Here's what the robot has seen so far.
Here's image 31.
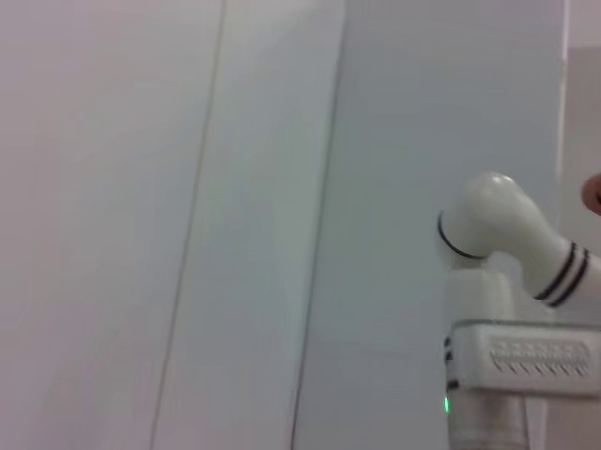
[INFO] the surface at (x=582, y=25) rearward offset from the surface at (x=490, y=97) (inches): 41.7
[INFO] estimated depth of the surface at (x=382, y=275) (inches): 37.4
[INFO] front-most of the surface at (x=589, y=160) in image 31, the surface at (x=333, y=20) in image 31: surface at (x=333, y=20) in image 31
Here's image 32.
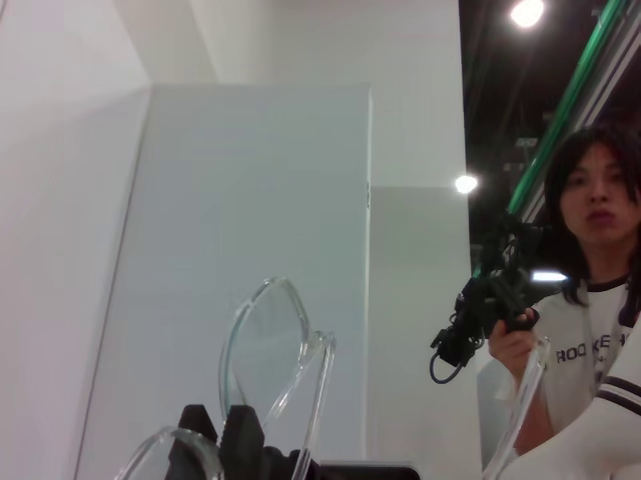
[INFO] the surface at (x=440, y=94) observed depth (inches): 93.4
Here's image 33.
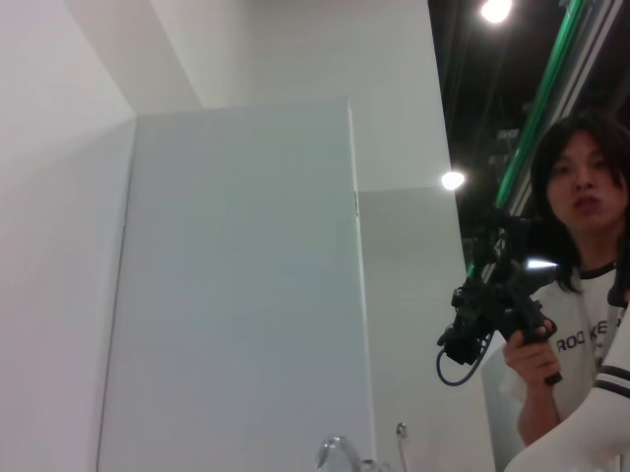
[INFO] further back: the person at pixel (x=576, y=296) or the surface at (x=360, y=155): surface at (x=360, y=155)
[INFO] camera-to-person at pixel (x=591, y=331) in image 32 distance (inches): 41.9
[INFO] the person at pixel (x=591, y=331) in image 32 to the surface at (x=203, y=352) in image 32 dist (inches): 26.2
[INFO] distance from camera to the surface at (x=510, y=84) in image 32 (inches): 170.7
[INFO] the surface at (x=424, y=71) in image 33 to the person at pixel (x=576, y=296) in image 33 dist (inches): 61.2
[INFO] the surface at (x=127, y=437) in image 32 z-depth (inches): 32.5
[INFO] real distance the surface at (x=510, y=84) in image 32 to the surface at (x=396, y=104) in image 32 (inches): 91.3
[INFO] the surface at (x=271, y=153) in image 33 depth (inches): 39.8
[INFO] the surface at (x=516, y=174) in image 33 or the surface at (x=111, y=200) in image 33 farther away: surface at (x=516, y=174) in image 33
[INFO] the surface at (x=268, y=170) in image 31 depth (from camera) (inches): 33.0
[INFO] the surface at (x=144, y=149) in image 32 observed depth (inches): 40.1
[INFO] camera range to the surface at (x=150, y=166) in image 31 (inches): 23.5
